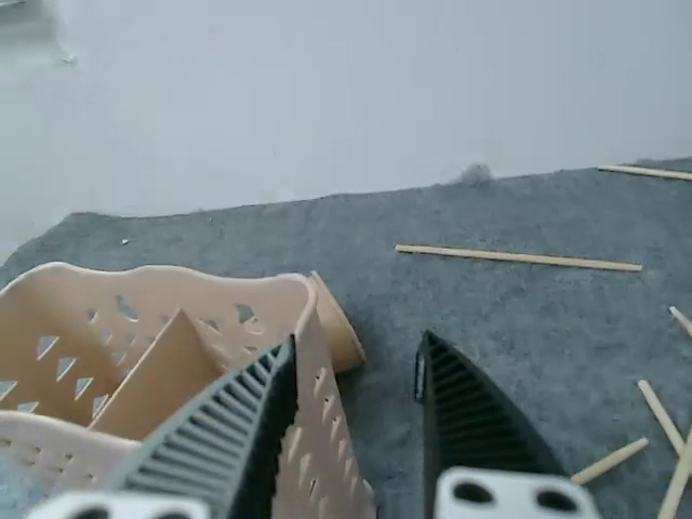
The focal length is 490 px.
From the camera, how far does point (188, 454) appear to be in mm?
84

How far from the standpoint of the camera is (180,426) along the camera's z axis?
9.1 cm

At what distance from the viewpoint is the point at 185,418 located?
0.093 m

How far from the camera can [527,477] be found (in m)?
0.075

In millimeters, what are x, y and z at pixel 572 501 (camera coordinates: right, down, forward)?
(34, 36, 71)

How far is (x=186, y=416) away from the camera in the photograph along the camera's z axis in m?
0.093

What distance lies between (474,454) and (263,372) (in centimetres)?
4.7

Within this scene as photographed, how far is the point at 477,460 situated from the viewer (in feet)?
0.268

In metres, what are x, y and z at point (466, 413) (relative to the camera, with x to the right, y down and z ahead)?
(0.024, 0.030, 0.092)

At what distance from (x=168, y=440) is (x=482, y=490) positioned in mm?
53

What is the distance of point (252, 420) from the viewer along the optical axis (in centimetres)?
9.3

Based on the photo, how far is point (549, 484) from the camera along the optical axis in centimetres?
7.4

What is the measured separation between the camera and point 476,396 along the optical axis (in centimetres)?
9.7

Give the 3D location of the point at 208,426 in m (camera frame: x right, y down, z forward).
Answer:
(-0.024, 0.032, 0.091)
